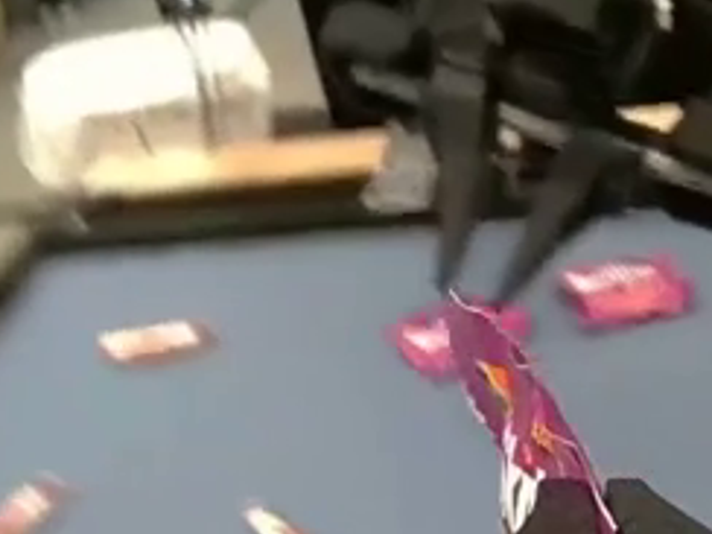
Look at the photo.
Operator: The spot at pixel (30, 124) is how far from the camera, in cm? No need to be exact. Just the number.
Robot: 200
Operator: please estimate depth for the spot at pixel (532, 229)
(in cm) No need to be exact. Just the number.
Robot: 37
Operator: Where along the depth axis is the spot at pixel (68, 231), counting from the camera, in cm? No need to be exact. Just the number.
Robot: 84
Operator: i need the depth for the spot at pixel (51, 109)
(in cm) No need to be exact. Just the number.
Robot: 197
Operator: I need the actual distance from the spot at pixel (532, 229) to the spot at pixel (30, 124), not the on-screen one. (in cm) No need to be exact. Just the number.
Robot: 179
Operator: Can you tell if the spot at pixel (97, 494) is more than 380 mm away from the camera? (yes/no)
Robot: Yes.
